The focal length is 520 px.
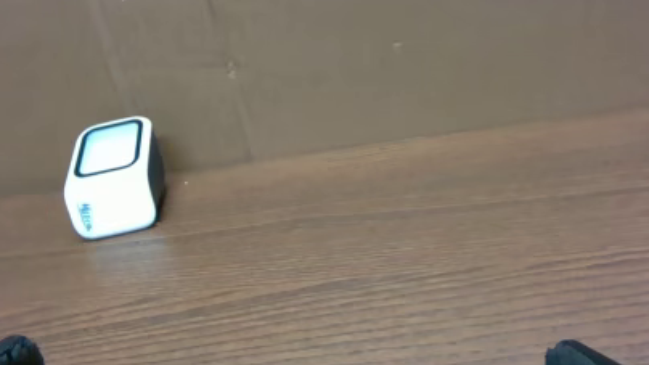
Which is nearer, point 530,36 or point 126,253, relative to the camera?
point 126,253

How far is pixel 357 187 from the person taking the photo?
547 mm

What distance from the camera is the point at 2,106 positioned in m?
0.651

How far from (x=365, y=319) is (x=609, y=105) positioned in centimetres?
41.0

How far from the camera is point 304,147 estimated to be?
2.120ft

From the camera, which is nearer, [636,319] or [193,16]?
[636,319]

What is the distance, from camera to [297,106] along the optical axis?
2.040ft

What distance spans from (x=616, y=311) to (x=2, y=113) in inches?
27.73

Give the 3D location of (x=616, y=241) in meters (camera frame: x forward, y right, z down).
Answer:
(0.398, 0.216, 0.044)

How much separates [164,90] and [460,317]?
441 millimetres

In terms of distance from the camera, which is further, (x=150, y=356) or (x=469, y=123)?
(x=469, y=123)

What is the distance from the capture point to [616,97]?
59.0 cm

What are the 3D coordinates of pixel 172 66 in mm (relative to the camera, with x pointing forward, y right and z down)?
(609, -181, -138)

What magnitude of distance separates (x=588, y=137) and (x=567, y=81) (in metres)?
0.072

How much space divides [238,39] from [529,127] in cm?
34.6

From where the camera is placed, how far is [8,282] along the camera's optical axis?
1.634 feet

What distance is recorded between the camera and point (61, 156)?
67.8 centimetres

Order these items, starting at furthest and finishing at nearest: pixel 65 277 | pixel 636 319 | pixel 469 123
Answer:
pixel 469 123
pixel 65 277
pixel 636 319

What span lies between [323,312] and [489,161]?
264mm

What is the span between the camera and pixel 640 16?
550 millimetres

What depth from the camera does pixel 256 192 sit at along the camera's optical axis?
1.892ft

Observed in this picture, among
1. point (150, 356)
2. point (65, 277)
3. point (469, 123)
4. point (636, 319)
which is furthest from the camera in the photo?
point (469, 123)

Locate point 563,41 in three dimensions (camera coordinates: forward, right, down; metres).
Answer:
(0.566, 0.254, -0.151)
